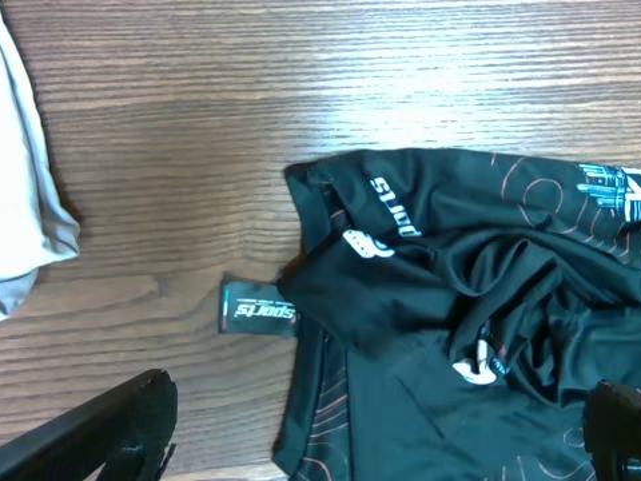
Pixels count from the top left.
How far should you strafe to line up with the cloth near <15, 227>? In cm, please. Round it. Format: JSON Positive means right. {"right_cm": -16}
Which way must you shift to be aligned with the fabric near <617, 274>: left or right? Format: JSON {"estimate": "right"}
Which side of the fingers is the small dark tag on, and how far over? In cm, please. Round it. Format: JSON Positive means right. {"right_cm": -7}
